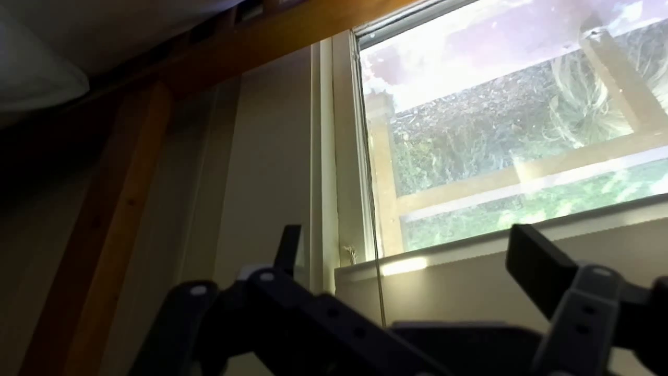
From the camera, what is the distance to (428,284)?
1.281ft

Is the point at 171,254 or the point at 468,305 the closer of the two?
the point at 468,305

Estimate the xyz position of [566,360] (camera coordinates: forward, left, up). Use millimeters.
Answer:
(74, -44, -33)

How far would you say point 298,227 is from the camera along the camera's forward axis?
0.497 feet

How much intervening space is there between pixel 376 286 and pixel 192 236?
0.298 m

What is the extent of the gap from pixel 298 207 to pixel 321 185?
0.139 feet

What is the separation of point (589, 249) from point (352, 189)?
283 millimetres

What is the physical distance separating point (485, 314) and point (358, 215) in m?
0.204

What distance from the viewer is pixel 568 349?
7.7 centimetres

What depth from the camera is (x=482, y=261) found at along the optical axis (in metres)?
0.375

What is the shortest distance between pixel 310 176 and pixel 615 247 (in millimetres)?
336

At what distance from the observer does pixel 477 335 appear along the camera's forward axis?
9.2 cm

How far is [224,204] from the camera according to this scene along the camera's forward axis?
558 mm

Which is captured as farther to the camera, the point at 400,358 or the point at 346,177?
the point at 346,177

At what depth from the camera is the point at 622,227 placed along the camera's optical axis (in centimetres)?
33.1

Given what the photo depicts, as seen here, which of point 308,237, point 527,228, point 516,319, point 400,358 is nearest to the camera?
point 400,358

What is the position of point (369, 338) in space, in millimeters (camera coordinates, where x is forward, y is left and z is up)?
(83, -7, -32)

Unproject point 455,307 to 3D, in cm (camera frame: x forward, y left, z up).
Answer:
(36.6, -11.4, -11.3)

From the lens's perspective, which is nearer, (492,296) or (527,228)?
(527,228)

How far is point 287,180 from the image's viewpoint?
52.5 centimetres

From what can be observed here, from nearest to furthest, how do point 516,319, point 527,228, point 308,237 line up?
point 527,228 → point 516,319 → point 308,237

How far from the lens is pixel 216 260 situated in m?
0.509

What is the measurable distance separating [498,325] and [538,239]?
0.057 m
